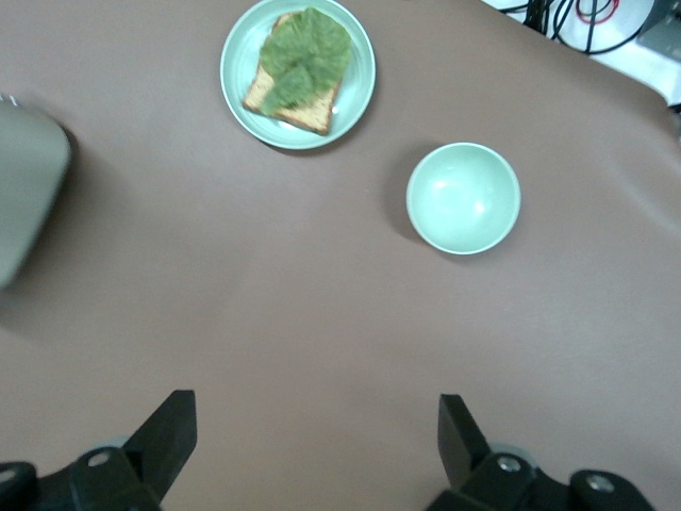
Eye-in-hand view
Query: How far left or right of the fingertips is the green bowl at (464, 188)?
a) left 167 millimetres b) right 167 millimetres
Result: b)
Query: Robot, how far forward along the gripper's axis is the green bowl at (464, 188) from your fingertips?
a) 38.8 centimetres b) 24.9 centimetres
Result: a)
